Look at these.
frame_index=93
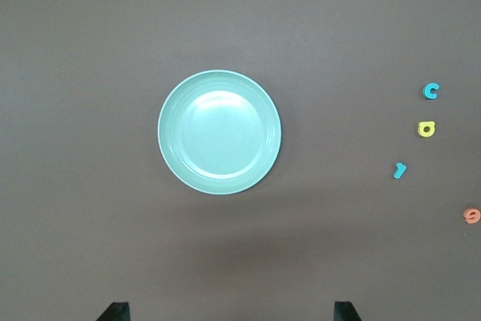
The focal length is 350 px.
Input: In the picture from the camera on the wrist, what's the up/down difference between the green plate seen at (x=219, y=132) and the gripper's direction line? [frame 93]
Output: 10.2 centimeters up relative to the gripper axis.
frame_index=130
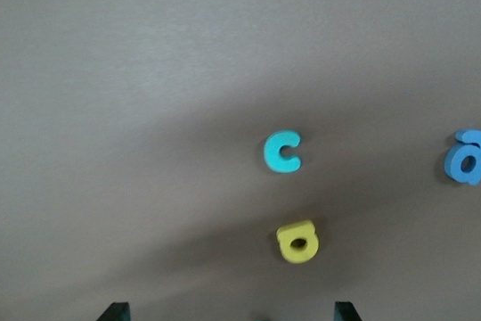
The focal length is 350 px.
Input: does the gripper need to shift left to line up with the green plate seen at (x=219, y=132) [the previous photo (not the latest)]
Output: Yes
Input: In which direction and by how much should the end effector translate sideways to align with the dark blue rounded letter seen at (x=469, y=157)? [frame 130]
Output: Roughly 14.6 centimeters to the right for the dark blue rounded letter seen at (x=469, y=157).
